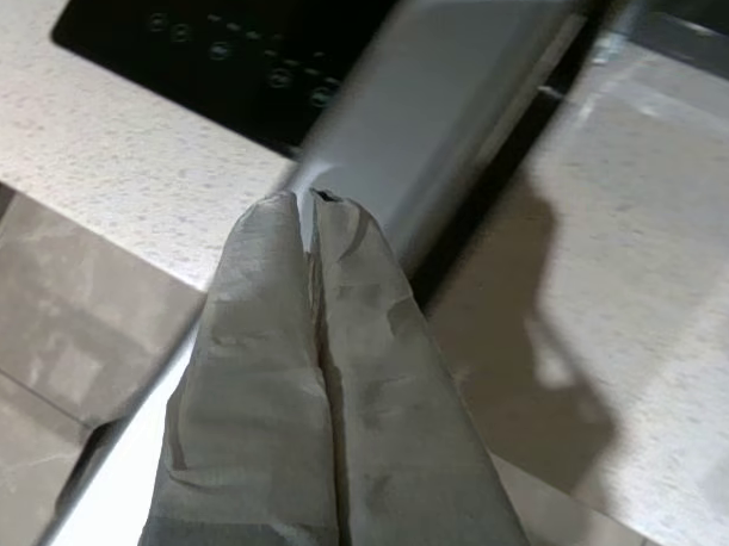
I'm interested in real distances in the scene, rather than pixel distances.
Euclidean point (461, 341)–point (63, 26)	33.0 centimeters
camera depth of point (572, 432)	43.1 centimeters
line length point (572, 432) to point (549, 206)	12.2 centimeters
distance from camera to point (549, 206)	44.4 centimeters
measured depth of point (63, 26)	49.0 centimeters
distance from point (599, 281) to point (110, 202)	29.3 centimeters
